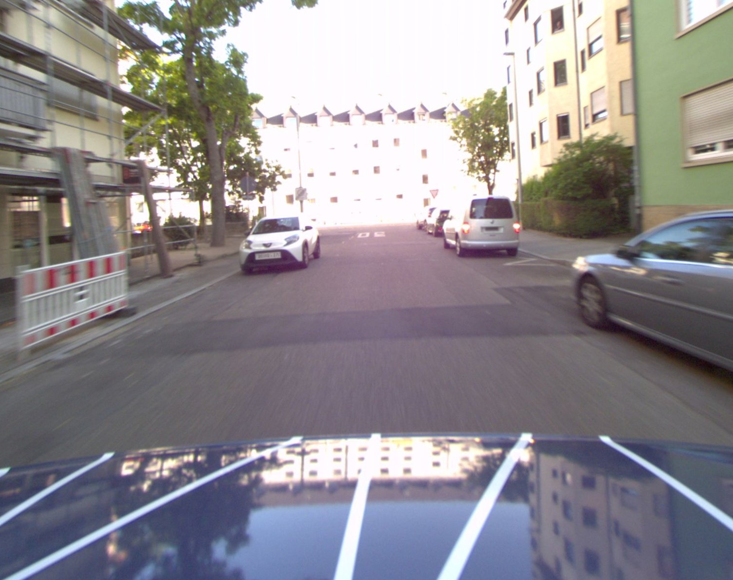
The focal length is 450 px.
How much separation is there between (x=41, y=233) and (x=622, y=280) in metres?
12.1

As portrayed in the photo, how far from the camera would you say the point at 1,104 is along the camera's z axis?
828cm

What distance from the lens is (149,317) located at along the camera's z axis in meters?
8.02

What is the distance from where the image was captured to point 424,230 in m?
27.7

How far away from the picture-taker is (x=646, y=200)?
1136 cm

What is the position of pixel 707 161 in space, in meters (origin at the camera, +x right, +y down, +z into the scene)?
(7.41, -2.76, 9.15)

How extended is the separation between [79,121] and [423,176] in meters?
48.3

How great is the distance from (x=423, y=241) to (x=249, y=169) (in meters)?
11.1

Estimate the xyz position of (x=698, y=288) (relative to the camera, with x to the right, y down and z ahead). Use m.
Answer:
(2.70, -0.02, 3.61)

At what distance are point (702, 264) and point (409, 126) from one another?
164ft

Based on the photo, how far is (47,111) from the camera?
10.4 m

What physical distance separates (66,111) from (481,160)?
2951 centimetres

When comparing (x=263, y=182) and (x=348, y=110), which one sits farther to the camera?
(x=348, y=110)

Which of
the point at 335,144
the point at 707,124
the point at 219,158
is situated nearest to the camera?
the point at 707,124

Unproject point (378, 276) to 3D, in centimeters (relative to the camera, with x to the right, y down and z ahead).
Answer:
(29, -36, 1058)

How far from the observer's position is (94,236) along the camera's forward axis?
351 inches

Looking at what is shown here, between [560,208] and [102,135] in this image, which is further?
[560,208]

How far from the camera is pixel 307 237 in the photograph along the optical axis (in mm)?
12861

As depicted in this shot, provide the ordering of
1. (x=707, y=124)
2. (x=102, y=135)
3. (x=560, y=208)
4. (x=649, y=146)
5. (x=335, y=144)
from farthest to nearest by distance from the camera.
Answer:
(x=335, y=144), (x=560, y=208), (x=102, y=135), (x=649, y=146), (x=707, y=124)

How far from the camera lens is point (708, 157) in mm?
10880

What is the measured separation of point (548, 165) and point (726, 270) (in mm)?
21097

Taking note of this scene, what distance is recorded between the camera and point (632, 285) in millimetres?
4451
